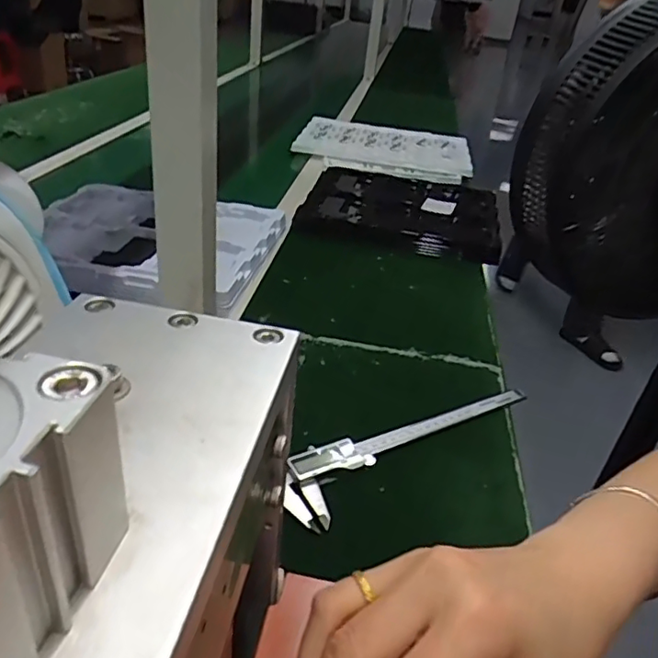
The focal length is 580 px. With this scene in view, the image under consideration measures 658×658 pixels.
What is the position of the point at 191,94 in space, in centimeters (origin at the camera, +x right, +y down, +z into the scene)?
(-10.3, -17.6, 43.8)

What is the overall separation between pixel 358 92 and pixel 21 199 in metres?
2.076

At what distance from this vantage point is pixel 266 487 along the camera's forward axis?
0.217 metres

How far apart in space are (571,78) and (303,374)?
14.89 inches

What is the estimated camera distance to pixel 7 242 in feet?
1.162

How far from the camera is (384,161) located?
123.7cm

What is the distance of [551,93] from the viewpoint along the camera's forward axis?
22.22 inches

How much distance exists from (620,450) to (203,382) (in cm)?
67.5

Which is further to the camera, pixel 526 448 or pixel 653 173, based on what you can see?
pixel 526 448

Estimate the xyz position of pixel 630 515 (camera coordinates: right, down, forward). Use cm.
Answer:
(14.7, 9.1, 28.5)

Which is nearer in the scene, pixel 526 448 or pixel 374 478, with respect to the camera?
pixel 374 478

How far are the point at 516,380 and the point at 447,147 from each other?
119.3 cm

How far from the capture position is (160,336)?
0.191 metres

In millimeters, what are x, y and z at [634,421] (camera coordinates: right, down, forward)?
(352, 106, 673)

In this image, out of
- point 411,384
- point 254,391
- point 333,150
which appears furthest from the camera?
point 333,150

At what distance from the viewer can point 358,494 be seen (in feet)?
1.493

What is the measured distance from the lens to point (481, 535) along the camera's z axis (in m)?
0.440

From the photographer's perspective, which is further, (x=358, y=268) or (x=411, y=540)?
(x=358, y=268)

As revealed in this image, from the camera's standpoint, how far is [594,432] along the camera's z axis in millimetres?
2161

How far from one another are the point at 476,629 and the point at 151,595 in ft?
0.409

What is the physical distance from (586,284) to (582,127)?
0.159 m

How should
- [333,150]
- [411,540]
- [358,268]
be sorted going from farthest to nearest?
[333,150] > [358,268] > [411,540]

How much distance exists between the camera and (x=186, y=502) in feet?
0.436
